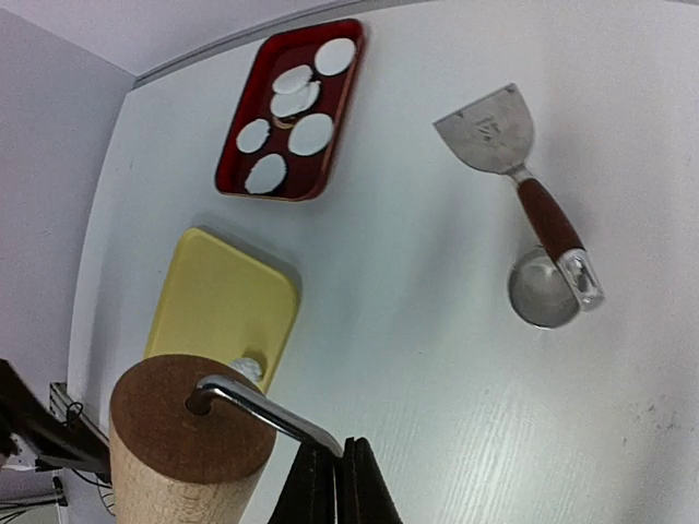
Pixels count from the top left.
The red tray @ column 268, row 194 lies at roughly 43 centimetres from the camera.
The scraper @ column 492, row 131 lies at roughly 31 centimetres from the camera.
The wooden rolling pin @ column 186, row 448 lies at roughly 8 centimetres from the camera.
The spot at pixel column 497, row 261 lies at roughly 30 centimetres from the camera.
